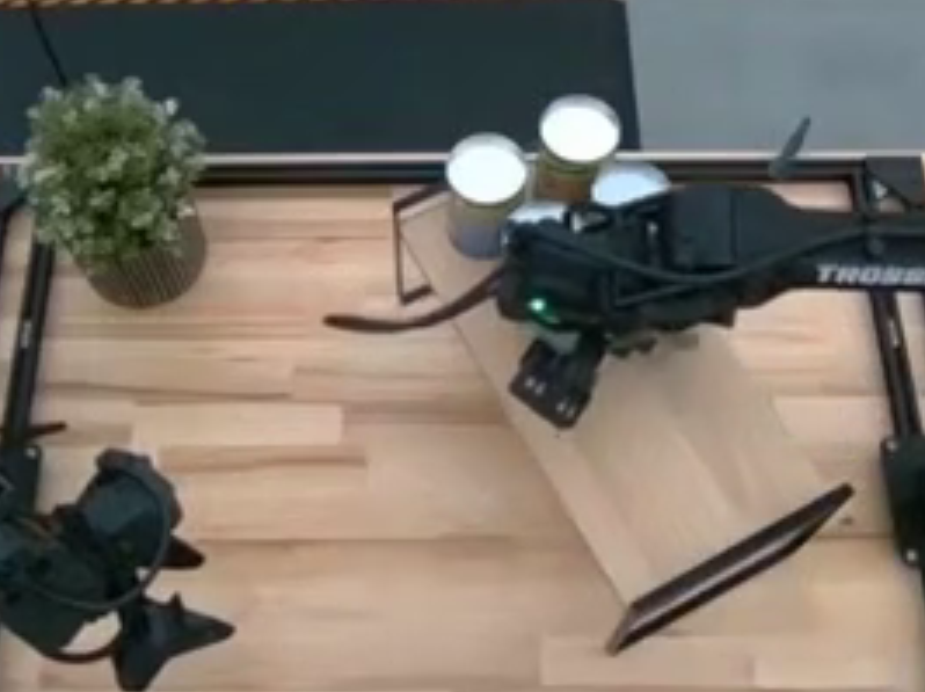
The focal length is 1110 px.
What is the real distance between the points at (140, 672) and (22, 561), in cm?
12.6
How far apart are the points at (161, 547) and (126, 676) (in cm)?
14.5
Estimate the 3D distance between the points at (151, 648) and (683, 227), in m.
0.429
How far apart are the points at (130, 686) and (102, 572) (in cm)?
8.0
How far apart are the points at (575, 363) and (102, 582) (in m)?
0.367
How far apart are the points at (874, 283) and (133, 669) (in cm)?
52.5
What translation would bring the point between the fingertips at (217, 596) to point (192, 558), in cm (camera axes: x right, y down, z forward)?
-2.3, -2.5, 2.0
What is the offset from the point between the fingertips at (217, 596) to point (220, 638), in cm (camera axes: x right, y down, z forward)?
1.1, 2.1, -3.9
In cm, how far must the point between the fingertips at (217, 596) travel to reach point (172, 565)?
4.6
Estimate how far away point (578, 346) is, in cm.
82.3
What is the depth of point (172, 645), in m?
0.721
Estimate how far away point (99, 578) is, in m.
0.752
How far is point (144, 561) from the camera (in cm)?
85.3
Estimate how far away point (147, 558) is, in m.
0.852
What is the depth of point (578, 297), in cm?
70.8
